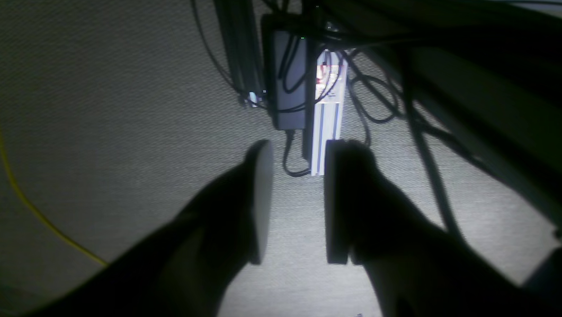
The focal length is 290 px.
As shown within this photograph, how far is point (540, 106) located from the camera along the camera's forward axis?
0.107 m

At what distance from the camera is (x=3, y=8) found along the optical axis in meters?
0.589

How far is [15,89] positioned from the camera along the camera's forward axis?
2.186ft

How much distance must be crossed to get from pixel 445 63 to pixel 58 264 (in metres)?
1.207

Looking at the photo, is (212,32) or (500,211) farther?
(500,211)

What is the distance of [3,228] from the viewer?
87.7 centimetres

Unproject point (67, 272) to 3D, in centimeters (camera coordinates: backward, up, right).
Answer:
(-99.1, -37.8, -70.1)

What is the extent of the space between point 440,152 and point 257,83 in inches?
20.73

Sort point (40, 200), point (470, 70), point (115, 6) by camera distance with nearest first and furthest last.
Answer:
point (470, 70) < point (115, 6) < point (40, 200)

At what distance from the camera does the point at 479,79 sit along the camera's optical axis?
0.454 ft

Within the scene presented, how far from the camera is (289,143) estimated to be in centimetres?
72.1

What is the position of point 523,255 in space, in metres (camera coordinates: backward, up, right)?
(-1.028, -0.382, 0.958)

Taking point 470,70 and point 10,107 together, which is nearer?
point 470,70

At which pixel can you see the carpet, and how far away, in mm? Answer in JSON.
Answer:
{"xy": [291, 292], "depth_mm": 1091}

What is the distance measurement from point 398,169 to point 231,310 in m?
0.855

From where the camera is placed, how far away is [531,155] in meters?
0.111

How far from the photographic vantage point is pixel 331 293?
43.81 inches

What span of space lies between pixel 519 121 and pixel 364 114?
583 millimetres
